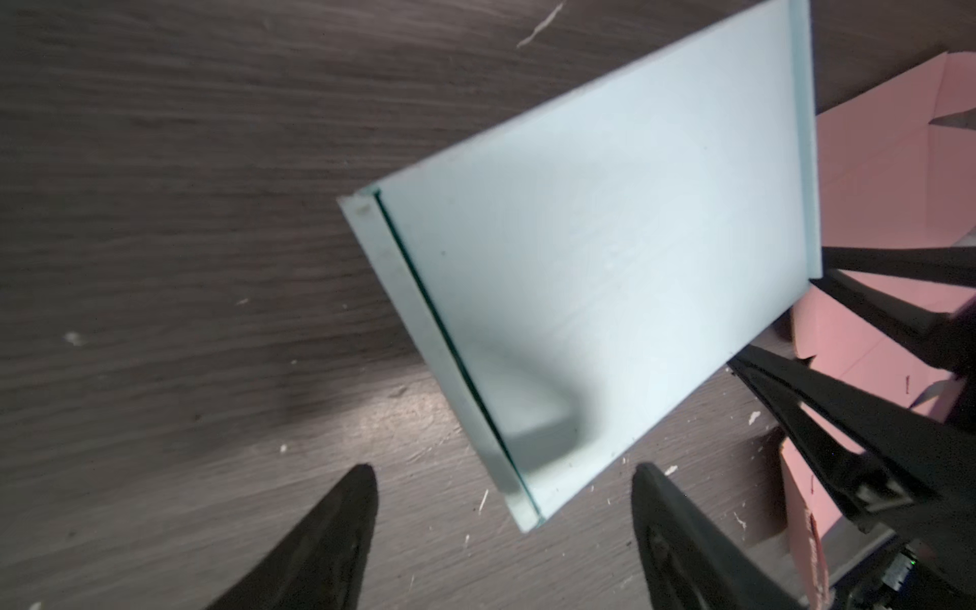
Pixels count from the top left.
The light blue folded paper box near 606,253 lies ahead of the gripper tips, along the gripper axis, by 2.7 cm.
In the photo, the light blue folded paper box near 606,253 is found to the right of the gripper.
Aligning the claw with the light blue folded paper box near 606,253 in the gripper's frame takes 3.0 cm right and 5.4 cm up.
